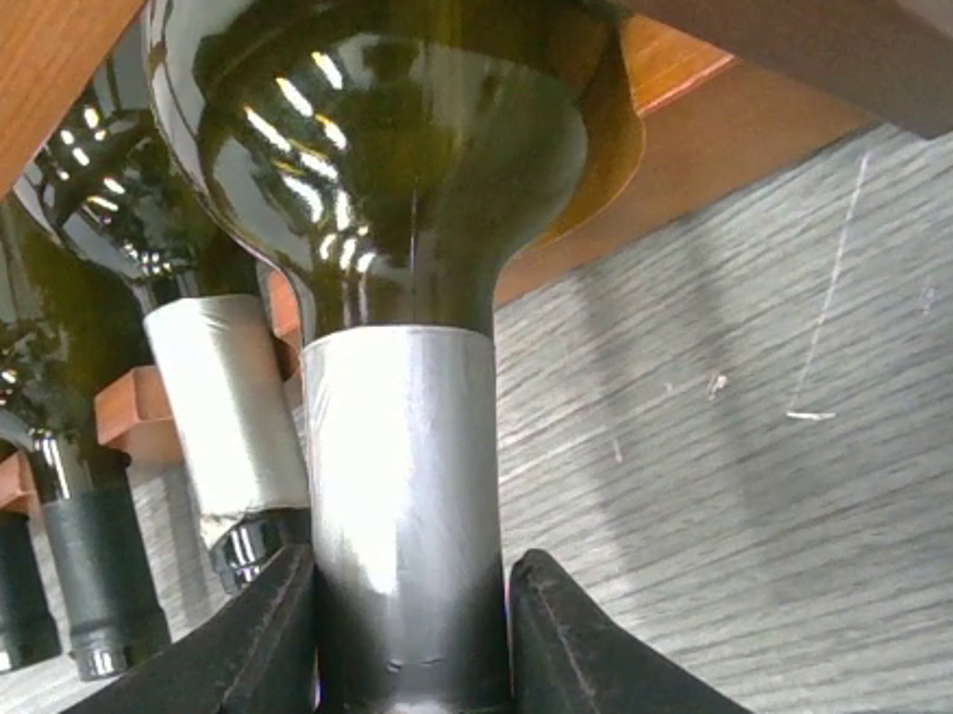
Horizontally speaking, would a leftward step take the gripper away from the green wine bottle @ 25,334?
(A) No
(B) Yes
=> A
In the direction the gripper is pointing, would moving 30 cm take the fingertips beyond the green wine bottle @ 25,334?
(A) No
(B) Yes
=> B
